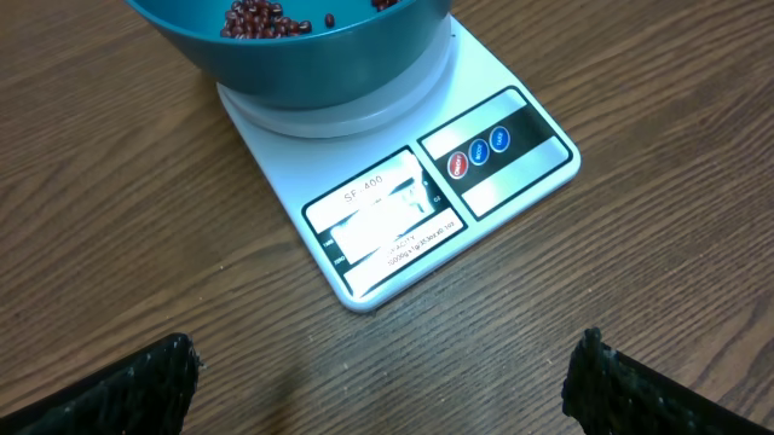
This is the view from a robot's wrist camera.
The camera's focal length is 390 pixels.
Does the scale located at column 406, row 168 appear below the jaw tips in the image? no
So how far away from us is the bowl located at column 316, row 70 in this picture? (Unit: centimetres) about 16.0cm
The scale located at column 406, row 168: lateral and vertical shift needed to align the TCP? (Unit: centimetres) right 1.0cm, up 0.4cm
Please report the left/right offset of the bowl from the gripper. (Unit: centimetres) left 2.9cm
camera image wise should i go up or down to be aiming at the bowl up
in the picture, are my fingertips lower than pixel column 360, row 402 no
